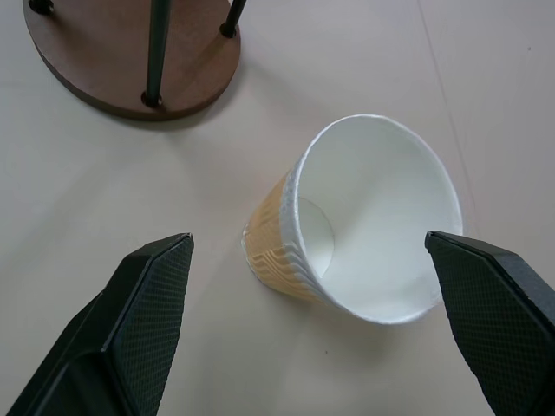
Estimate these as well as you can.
Prompt: Depth estimate for point column 135, row 283, please. Answer in inches. Tell me briefly.
Response: I'd say 2.6 inches.

Prompt: Would you say point column 220, row 126 is behind point column 496, row 351, depth-wise, from the camera's view?
Response: yes

Prompt: 7 inches — is point column 165, row 346 closer than that to the camera?
Response: yes

Prompt: Along the viewing direction, how far away is point column 264, row 108 (inches)? Tell me briefly.
Response: 8.4 inches or so.

Prompt: Point column 528, row 269 vs point column 327, row 352, which is nearer the lens? Tell me briefly.
Response: Point column 528, row 269, it seems.

